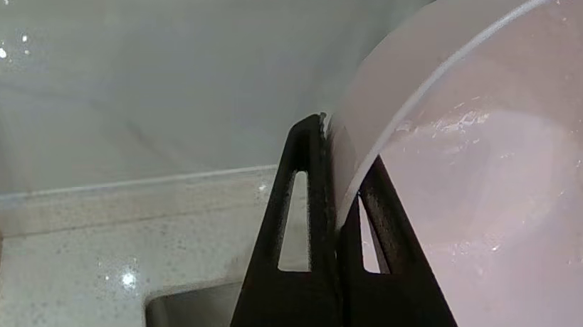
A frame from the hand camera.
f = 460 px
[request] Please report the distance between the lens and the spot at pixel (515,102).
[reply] about 155 millimeters
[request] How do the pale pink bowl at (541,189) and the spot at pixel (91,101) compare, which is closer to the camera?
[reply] the pale pink bowl at (541,189)
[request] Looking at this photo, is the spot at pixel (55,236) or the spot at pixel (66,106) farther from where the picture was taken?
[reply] the spot at pixel (55,236)
